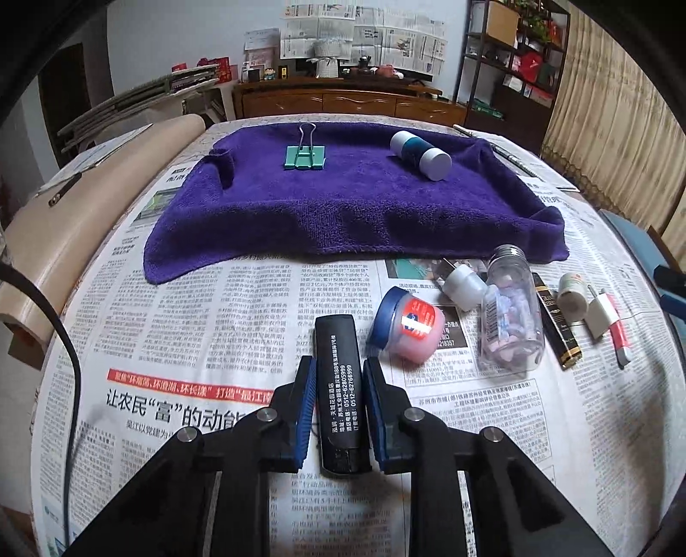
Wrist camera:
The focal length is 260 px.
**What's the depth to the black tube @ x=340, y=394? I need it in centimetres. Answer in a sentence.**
Looking through the camera, the black tube @ x=340, y=394 is about 10.4 cm away.

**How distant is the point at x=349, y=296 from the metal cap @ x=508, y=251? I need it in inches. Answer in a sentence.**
The straight-line distance between the metal cap @ x=508, y=251 and the point at x=349, y=296 is 4.5 in.

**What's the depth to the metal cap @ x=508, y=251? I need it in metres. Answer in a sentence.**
The metal cap @ x=508, y=251 appears at a camera distance of 0.151 m.

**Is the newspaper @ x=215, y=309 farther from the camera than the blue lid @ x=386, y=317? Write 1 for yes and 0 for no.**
1

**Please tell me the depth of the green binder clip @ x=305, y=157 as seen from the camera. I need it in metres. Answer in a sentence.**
Along the camera's viewing axis, the green binder clip @ x=305, y=157 is 0.251 m out.

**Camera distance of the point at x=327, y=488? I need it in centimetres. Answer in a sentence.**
Relative to the camera, the point at x=327, y=488 sits at a depth of 9.4 cm.

